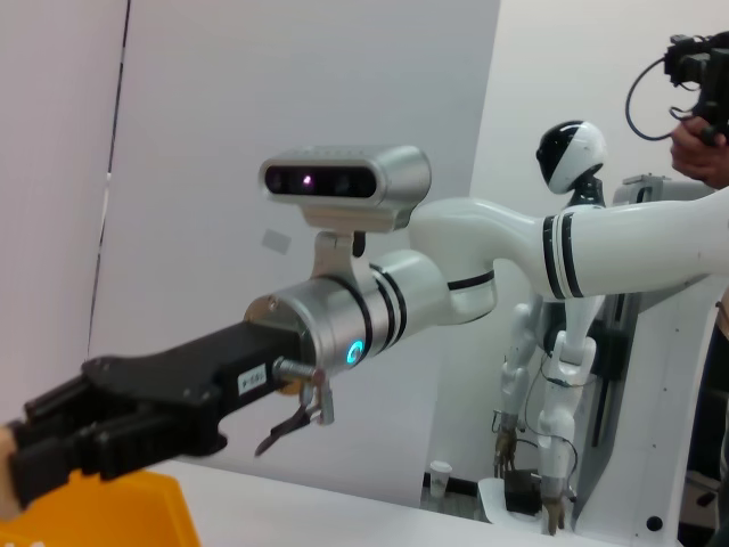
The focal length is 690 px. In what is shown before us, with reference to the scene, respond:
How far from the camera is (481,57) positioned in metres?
0.748

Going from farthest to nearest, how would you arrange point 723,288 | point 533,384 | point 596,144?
point 533,384
point 596,144
point 723,288

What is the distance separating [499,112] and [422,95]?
187.3 cm

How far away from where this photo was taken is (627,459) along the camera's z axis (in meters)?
1.884

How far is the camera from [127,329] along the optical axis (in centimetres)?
79.4

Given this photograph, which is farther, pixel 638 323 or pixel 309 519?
pixel 638 323

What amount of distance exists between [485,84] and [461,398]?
2.013 metres

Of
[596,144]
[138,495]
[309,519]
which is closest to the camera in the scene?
[138,495]

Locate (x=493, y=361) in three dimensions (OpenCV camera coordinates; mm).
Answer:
(513, 320, 2604)

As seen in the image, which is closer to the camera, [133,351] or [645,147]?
[133,351]

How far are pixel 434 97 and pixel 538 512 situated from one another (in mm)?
1567

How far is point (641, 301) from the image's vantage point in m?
1.880

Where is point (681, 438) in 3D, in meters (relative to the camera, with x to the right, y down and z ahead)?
(0.869, 0.433, 1.876)

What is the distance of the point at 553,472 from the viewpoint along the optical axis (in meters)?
1.811

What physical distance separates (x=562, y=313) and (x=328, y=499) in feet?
4.827

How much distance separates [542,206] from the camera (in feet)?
8.309

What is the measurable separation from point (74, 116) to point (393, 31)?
34.1cm

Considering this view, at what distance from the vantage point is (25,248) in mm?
647

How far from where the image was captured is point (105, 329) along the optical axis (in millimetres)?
795

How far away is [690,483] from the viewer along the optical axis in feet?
7.640

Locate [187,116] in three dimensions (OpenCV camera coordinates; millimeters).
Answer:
(-188, -178, 774)

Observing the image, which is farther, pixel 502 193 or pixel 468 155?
pixel 502 193

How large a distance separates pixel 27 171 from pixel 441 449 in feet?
7.402
